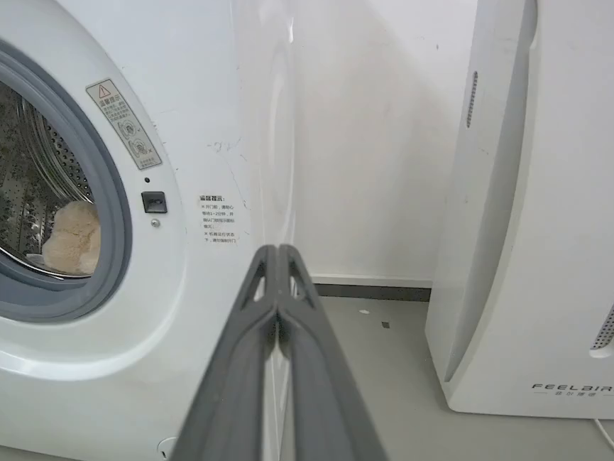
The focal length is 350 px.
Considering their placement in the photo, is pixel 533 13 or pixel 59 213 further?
pixel 59 213

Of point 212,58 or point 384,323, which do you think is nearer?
point 212,58

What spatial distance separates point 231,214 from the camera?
0.30 m

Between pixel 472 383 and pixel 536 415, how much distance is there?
0.476 feet

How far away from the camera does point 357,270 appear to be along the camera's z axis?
0.93 m

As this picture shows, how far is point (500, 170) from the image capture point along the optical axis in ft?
1.55

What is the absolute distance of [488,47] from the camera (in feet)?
1.57

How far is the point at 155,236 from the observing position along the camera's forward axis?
34.3 cm

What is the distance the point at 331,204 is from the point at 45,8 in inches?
26.31

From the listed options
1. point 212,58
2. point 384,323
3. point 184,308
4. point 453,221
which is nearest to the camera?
point 212,58

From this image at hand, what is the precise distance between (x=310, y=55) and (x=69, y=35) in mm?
523

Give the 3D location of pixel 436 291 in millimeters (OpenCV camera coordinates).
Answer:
(253, 121, 717)

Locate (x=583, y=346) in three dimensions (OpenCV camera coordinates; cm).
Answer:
(40.5, 17.1, 54.0)

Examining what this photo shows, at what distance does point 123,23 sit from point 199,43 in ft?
0.19

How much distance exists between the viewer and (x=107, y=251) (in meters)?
0.35

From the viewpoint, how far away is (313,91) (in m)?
0.74

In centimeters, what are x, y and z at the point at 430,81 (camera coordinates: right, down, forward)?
(24.1, -29.3, 71.7)

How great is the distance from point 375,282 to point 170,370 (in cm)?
64.0

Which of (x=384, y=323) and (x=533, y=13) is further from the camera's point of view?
(x=384, y=323)

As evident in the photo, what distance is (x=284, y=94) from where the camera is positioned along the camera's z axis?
0.56 metres

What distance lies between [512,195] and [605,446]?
482 millimetres

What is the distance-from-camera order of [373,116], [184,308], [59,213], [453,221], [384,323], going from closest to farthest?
[184,308]
[59,213]
[453,221]
[373,116]
[384,323]

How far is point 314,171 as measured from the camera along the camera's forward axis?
2.687ft
